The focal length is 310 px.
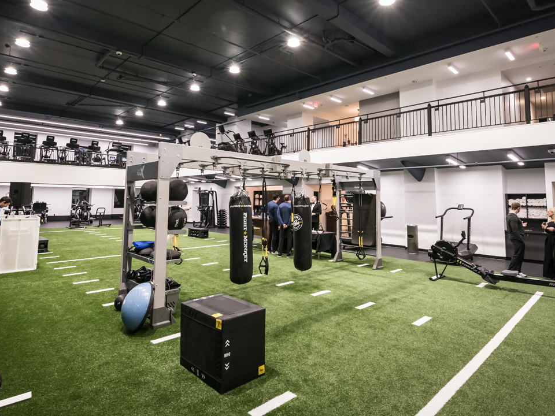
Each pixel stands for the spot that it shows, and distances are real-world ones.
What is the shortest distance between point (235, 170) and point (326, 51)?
624 cm

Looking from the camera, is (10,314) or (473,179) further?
(473,179)

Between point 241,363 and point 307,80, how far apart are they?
39.0 feet

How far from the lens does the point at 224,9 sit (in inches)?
294

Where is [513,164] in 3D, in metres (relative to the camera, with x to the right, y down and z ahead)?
(6.76, -1.24, 9.04)

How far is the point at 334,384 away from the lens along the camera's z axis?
2.65 metres

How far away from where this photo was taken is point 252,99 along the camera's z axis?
1453 centimetres

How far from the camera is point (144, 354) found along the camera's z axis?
3.08 metres

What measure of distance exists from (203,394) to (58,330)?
7.53ft

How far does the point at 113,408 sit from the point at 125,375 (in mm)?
462

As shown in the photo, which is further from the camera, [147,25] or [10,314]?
[147,25]

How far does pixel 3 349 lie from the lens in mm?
3053

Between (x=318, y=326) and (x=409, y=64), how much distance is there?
29.4ft

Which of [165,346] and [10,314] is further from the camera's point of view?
[10,314]

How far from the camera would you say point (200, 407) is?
2.28 m

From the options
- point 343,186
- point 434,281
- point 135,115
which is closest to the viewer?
point 434,281

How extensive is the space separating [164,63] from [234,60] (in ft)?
7.61

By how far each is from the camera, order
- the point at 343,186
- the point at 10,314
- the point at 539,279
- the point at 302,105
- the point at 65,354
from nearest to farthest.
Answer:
the point at 65,354, the point at 10,314, the point at 539,279, the point at 343,186, the point at 302,105

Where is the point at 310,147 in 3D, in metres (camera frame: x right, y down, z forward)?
(1.33, -2.52, 12.69)

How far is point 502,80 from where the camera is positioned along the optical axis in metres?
9.72

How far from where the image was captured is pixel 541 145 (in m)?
6.82

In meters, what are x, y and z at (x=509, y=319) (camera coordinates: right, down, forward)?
(3.13, 1.51, 4.25)

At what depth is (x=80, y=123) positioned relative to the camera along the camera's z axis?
17.2 metres
